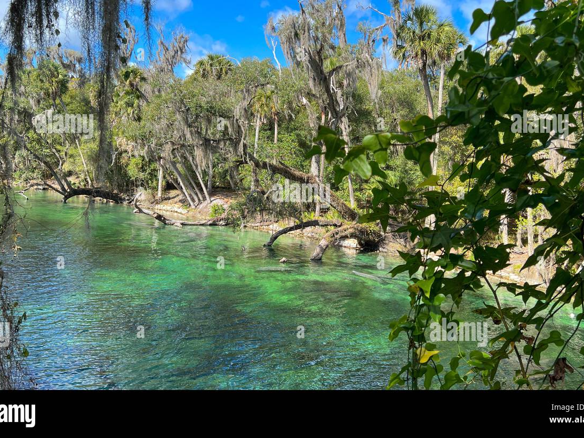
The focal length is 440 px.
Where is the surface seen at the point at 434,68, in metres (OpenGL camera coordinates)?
(5.92, 6.24, -18.25)

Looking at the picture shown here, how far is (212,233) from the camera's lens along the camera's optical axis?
846 inches

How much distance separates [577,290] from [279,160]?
22.7 m

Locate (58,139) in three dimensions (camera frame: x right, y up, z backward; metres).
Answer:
(-18.41, 6.26, -35.31)

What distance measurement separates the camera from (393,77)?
30.2 meters

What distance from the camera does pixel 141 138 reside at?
27.8m

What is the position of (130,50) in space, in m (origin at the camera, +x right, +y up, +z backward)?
(-2.48, 2.58, -6.86)

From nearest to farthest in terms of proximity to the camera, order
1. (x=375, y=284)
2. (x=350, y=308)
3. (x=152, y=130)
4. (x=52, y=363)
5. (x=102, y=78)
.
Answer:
(x=102, y=78) → (x=52, y=363) → (x=350, y=308) → (x=375, y=284) → (x=152, y=130)

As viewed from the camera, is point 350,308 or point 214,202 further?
point 214,202

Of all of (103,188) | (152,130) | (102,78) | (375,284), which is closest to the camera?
(102,78)

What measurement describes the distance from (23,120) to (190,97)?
19952mm

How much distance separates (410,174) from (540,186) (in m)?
24.4

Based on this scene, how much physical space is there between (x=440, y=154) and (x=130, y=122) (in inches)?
742

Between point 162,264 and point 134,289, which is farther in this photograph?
point 162,264

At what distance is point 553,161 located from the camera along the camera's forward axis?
10.4 meters

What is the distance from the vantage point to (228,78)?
91.2 ft

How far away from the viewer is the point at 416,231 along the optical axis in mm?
1020

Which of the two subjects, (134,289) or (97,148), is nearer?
(97,148)

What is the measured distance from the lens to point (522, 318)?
1118 millimetres

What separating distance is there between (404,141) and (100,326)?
9.40 metres

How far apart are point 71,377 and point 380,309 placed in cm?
691

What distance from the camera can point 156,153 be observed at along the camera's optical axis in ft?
87.0

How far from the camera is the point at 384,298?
11871 millimetres
